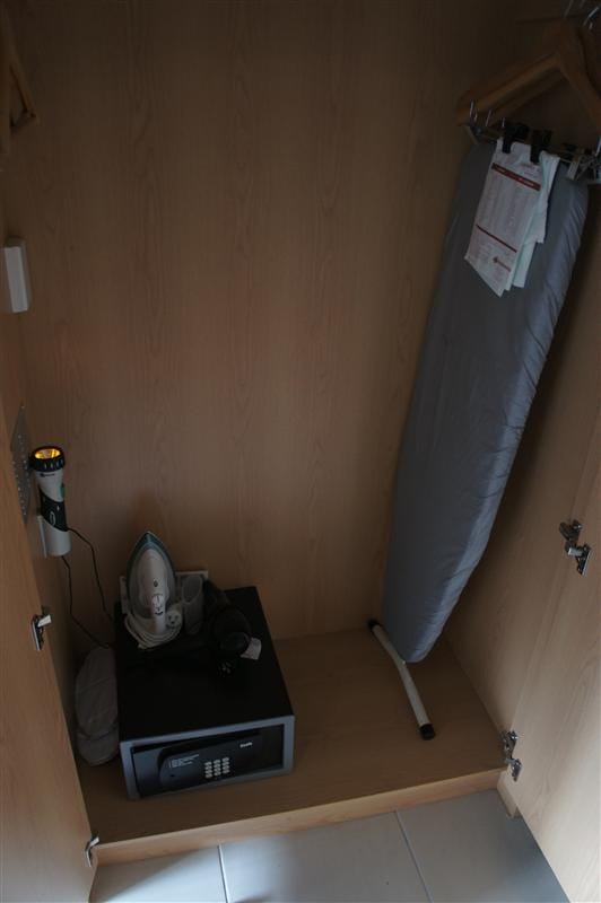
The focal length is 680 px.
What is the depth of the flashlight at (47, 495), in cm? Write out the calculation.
Edges: (46, 446), (53, 557)
Physical size ≈ 22.4 cm
Size in the image = √((53 − 46)² + (557 − 446)²) = 111 px
Depth = focal length × physical size / size in the image = 680 × 22.4 / 111 = 137.2 cm
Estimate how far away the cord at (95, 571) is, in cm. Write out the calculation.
Edges: (71, 527), (111, 622)
Physical size ≈ 23.2 cm
Size in the image = √((111 − 71)² + (622 − 527)²) = 103 px
Depth = focal length × physical size / size in the image = 680 × 23.2 / 103 = 153.2 cm
